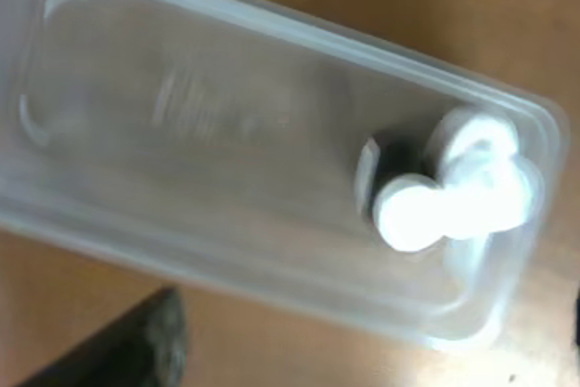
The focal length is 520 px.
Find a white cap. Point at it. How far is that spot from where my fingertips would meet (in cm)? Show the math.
Where the fingertips would meet: at (360, 315), depth ≈ 9.5 cm
White cap: at (409, 203), depth ≈ 23.3 cm
Forward = object depth − fingertip depth = 23.3 − 9.5 = 13.8 cm
Right of the fingertips ≈ 2.2 cm
Down from the fingertips ≈ 0.1 cm
Straight-line distance = √(forward² + right² + down²) = √(13.8² + 2.2² + 0.1²) = 14.0 cm
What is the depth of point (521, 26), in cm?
34.6
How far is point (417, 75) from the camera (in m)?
0.34
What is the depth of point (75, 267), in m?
0.35
